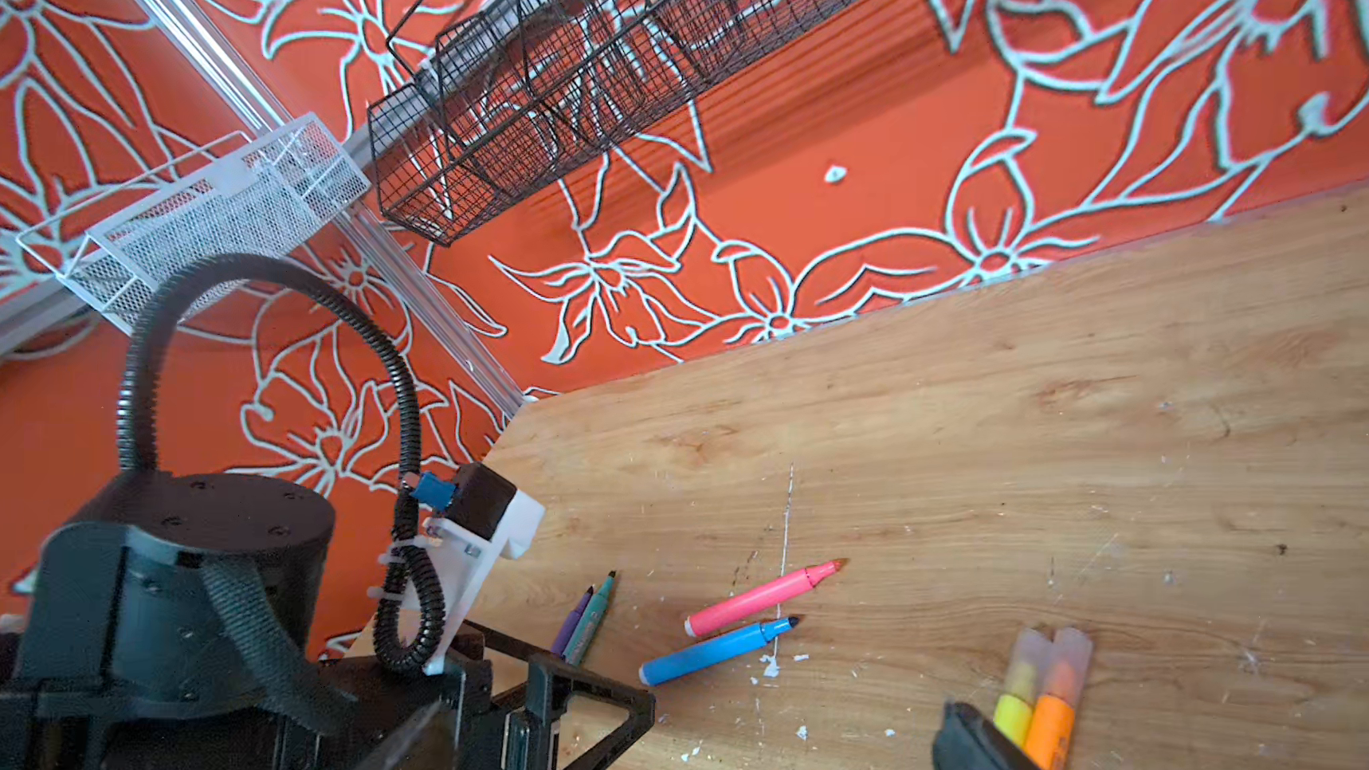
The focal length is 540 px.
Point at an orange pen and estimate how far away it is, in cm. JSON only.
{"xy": [1049, 735], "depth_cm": 24.6}
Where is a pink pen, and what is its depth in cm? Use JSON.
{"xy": [784, 589], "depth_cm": 37.7}
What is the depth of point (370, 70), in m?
0.603
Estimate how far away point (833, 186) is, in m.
0.530
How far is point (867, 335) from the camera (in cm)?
54.6
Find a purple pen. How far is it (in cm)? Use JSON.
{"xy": [566, 632], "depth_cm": 45.5}
